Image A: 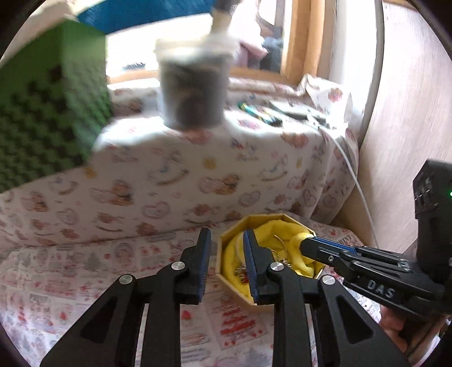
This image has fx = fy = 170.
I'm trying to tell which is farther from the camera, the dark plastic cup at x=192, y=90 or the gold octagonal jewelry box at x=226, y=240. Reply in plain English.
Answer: I'd go with the gold octagonal jewelry box.
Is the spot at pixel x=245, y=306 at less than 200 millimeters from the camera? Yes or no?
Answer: yes
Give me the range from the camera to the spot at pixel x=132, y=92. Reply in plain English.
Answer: Maybe 194 millimeters.
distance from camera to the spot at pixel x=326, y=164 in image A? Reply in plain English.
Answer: The spot at pixel x=326, y=164 in image A sits about 234 millimeters away.
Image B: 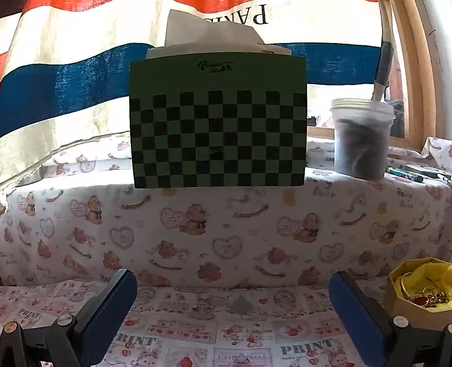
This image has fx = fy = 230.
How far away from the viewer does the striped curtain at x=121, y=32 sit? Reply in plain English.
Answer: About 202 millimeters from the camera.
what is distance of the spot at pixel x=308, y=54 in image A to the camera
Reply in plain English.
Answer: Its depth is about 260 millimeters.
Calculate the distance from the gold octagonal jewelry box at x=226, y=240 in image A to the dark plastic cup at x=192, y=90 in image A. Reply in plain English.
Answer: That's roughly 171 millimeters.
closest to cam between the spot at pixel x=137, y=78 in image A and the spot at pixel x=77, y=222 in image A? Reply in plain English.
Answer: That's the spot at pixel x=77, y=222 in image A.
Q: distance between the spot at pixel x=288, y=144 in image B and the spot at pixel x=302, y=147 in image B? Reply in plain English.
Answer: Roughly 15 millimeters in a straight line.
